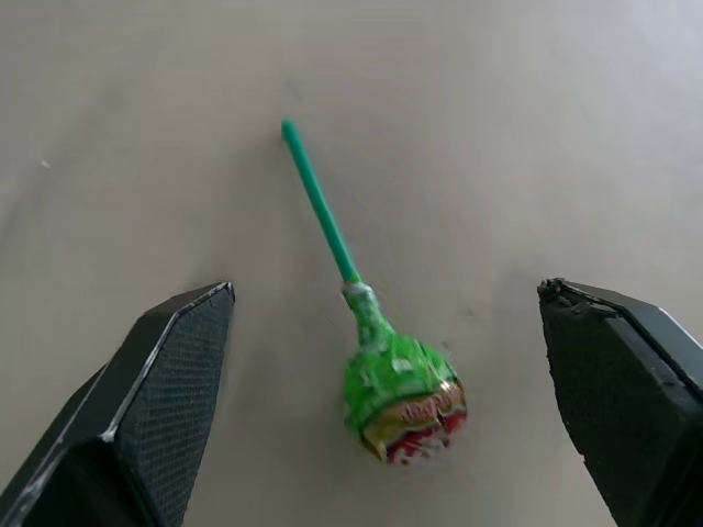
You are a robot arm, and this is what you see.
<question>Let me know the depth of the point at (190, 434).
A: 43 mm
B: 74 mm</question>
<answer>B</answer>
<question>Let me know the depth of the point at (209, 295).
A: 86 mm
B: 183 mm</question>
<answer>A</answer>
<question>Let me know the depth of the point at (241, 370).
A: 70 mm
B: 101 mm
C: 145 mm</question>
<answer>B</answer>
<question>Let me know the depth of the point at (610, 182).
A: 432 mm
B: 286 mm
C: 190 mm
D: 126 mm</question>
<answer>D</answer>
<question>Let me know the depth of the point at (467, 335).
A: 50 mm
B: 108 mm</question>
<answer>B</answer>
